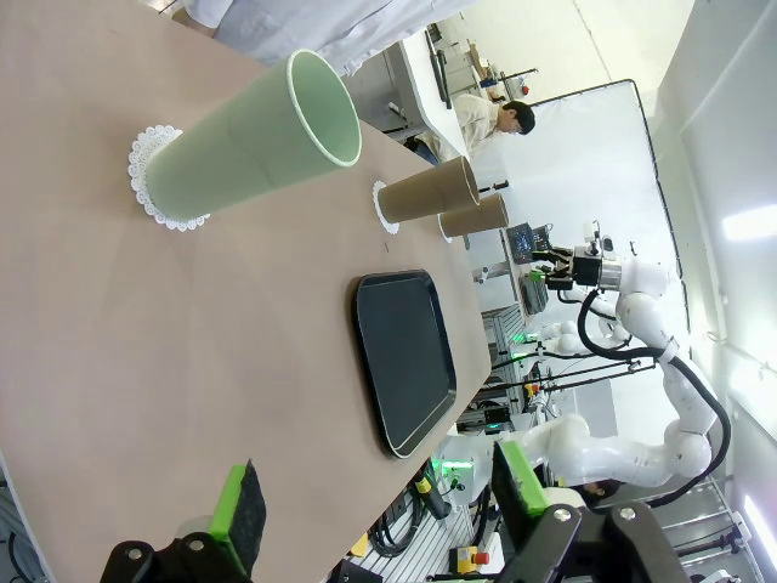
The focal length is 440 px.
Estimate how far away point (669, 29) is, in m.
3.387
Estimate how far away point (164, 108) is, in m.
0.333
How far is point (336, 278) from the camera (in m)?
0.556
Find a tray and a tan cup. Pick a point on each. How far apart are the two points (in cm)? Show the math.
Tray: pixel (397, 315), depth ≈ 69.8 cm
Tan cup: pixel (446, 187), depth ≈ 69.9 cm
Difference in the image plane ≈ 22.2 cm
Depth difference = 69.9 − 69.8 = 0.1 cm
Distance = √(difference in the image plane² + depth difference²) = √(22.2² + 0.1²) = 22.2 cm
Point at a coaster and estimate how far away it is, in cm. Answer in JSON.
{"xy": [154, 139], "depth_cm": 31.8}
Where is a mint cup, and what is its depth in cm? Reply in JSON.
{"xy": [287, 130], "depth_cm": 24.2}
